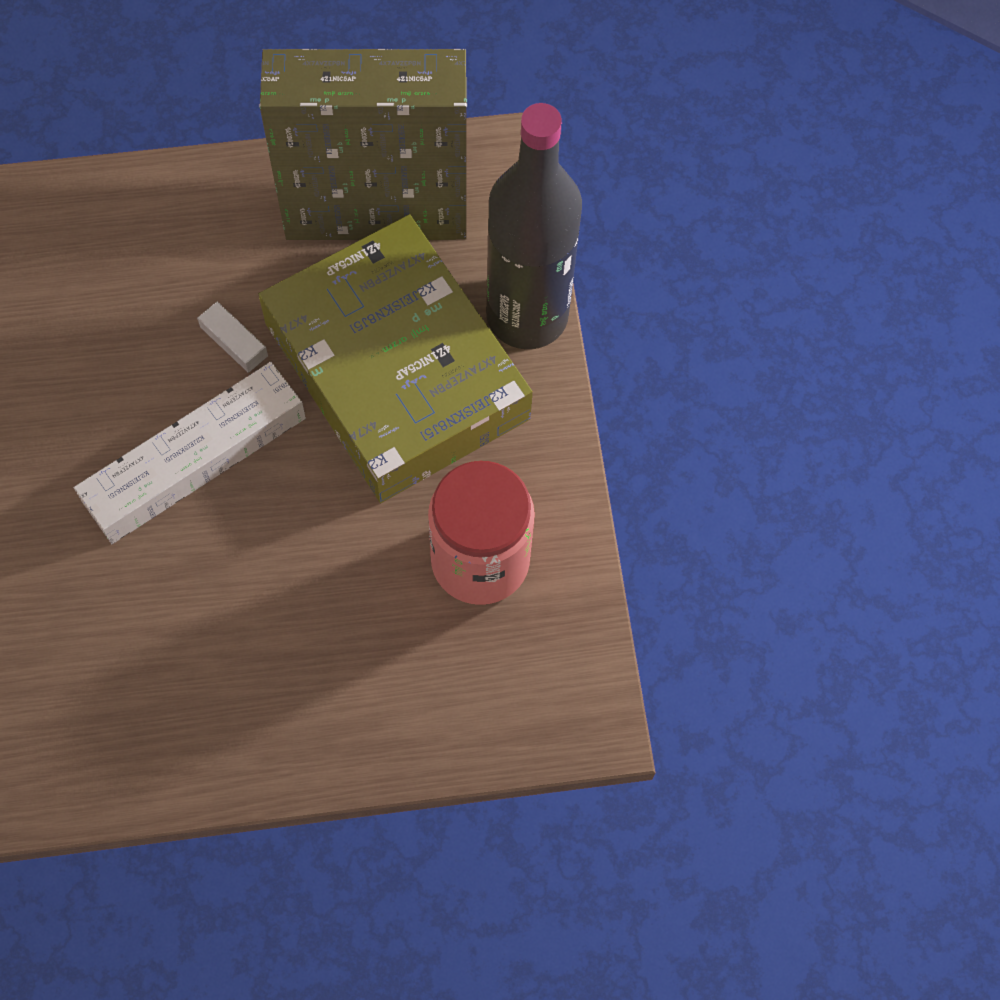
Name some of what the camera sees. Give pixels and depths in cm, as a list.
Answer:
- bottle (532, 238): 130.9 cm

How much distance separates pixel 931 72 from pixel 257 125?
108.4cm

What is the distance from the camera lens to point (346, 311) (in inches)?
56.26

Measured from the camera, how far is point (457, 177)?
4.684 ft

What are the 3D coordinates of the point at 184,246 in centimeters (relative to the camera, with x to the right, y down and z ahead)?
(-29.3, -23.5, 151.8)

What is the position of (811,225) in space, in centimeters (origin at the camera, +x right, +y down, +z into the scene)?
(48.1, -42.4, 252.6)

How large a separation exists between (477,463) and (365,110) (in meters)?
0.304

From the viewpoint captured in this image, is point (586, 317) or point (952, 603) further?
point (586, 317)

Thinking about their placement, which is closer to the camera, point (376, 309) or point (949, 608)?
point (376, 309)

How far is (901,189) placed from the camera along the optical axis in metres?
2.553

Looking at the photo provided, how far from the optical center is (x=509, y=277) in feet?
4.506

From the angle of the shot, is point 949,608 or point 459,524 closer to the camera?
point 459,524

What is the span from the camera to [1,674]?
4.474ft

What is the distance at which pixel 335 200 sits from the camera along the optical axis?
145.9cm

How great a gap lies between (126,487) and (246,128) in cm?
131.8

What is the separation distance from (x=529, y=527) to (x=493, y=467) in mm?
56

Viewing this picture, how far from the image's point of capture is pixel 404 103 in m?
1.331

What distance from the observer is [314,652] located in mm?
1376
